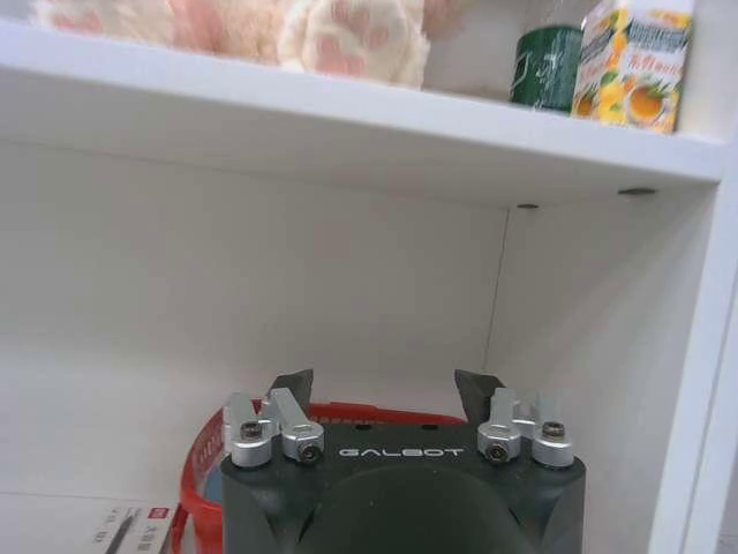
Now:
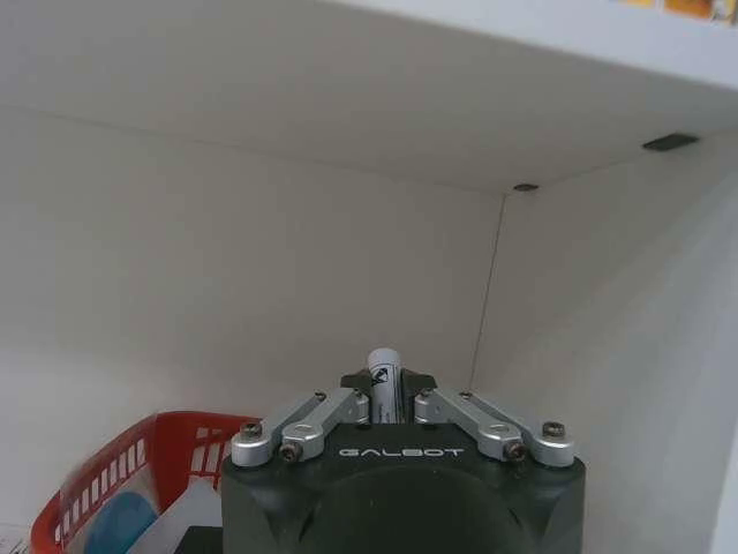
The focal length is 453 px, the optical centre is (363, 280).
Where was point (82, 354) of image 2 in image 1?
[161, 356]
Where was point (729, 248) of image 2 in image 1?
[675, 271]
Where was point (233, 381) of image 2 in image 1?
[288, 373]
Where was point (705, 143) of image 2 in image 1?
[661, 194]
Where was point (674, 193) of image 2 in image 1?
[640, 227]
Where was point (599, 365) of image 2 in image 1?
[589, 350]
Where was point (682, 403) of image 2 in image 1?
[646, 376]
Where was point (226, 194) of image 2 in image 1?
[276, 217]
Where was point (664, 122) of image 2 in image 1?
[632, 183]
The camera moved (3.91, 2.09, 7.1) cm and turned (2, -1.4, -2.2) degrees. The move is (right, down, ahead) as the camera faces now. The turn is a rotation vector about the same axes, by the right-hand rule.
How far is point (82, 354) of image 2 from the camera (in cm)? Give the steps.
In image 1: (161, 356)
Lens distortion: small
Without the rotation = (161, 356) rotated by (-2, 1.4, 2.2) degrees = (170, 364)
Parallax in x = 170 - 82 = 88 px
Pixels from centre = 170 - 363 = -193 px
Depth = (focal length * move right - pixels from centre * move ahead) / parallax = (453 * 3.91 - (-193) * 7.1) / 88 = (1771.23 - (-1370.3)) / 88 = 3141.53 / 88 = 35.7 cm
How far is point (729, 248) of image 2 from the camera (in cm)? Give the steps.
In image 1: (675, 271)
Lens distortion: small
Without the rotation = (675, 271) rotated by (-2, 1.4, 2.2) degrees = (692, 299)
Parallax in y = 299 - 248 = 51 px
Pixels from centre = 299 - 280 = 19 px
Depth = (focal length * move down - pixels from centre * move ahead) / parallax = (453 * 2.09 - 19 * 7.1) / 51 = (946.77 - 134.9) / 51 = 811.87 / 51 = 15.9 cm
